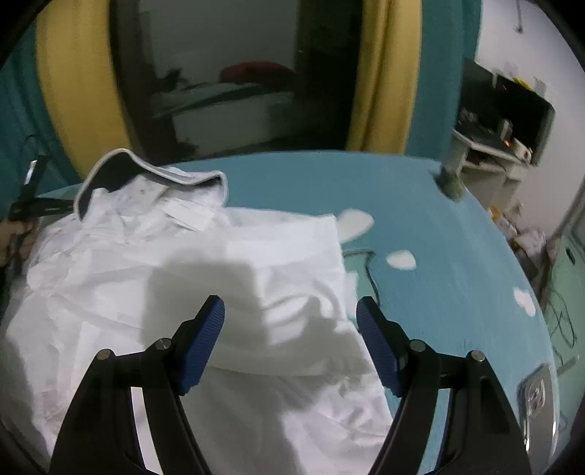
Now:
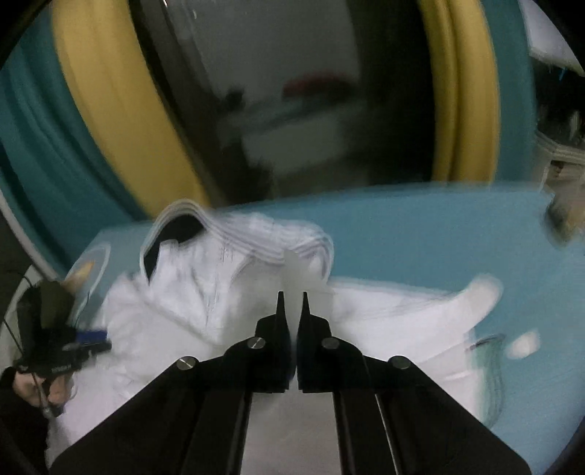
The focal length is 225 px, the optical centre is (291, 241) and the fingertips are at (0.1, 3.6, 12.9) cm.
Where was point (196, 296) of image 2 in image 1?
[119, 226]
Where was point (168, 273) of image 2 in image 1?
[97, 212]
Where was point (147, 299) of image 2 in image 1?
[78, 231]
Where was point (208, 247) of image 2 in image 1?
[131, 192]
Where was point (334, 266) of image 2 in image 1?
[231, 197]
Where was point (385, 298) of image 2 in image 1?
[267, 216]
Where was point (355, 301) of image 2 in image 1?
[242, 217]
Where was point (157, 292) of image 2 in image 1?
[87, 226]
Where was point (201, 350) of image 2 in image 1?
[118, 263]
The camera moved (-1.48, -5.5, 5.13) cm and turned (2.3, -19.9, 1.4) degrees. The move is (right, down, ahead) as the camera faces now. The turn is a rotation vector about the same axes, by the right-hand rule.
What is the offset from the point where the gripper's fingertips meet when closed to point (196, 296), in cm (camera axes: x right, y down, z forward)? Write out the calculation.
Match in image 1: (119, 226)
Lens distortion: too large to triangulate
Estimated depth ≈ 20.8 cm
Right of the camera ≈ -9.5 cm
Down from the camera ≈ 5.5 cm
From the fingertips = (right, down, depth) - fingertips = (-9.5, 5.5, 20.8) - (0.1, 3.6, 12.9) = (-9.6, 1.9, 7.9) cm
If I closed now, would that point be between the fingertips? no
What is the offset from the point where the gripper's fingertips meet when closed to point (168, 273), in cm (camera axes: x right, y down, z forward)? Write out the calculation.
Match in image 1: (97, 212)
Lens distortion: too large to triangulate
Estimated depth ≈ 23.7 cm
Right of the camera ≈ -14.7 cm
Down from the camera ≈ 3.8 cm
From the fingertips = (right, down, depth) - fingertips = (-14.7, 3.8, 23.7) - (0.1, 3.6, 12.9) = (-14.8, 0.2, 10.8) cm
If I closed now, would that point be between the fingertips? no
